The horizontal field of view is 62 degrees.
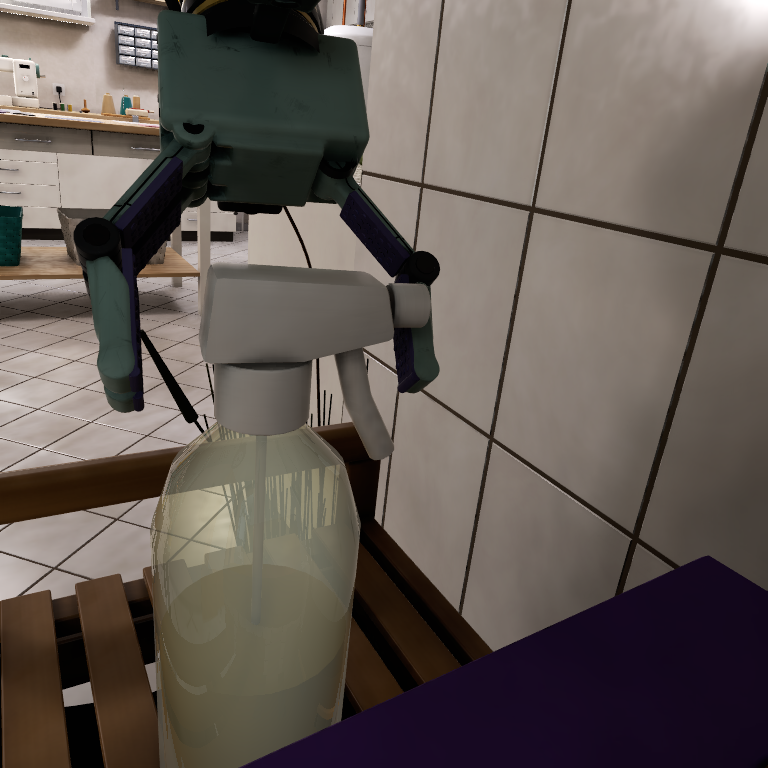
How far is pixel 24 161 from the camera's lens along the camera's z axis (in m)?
4.210

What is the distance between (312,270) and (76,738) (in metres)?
0.394

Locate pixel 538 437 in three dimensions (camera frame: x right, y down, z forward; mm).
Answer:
(159, 55, 653)

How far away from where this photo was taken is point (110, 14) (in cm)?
465.7

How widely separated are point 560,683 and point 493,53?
68.2 cm

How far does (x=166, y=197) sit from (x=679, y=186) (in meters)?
0.404

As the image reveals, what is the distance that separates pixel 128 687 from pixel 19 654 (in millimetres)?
66

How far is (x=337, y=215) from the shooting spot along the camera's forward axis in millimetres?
1066

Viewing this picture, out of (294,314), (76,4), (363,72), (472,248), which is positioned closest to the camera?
(294,314)

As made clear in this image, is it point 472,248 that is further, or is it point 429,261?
point 472,248

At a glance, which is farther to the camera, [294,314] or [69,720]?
[69,720]

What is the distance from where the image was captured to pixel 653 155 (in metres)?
0.506

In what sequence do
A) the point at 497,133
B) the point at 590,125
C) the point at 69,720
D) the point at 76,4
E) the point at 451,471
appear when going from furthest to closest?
the point at 76,4 > the point at 451,471 > the point at 497,133 > the point at 590,125 > the point at 69,720

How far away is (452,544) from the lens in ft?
2.659

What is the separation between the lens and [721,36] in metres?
0.449

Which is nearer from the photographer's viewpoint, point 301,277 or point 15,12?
point 301,277

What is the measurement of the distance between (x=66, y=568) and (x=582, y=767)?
4.948ft

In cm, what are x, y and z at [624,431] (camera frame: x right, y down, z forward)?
(21.1, 4.2, 55.7)

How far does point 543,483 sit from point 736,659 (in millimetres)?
560

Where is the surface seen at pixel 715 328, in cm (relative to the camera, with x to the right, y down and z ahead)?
(24.8, -4.1, 47.5)

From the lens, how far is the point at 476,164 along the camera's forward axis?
0.695 meters

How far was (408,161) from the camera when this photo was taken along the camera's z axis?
0.811m

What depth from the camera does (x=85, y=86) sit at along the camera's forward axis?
186.73 inches
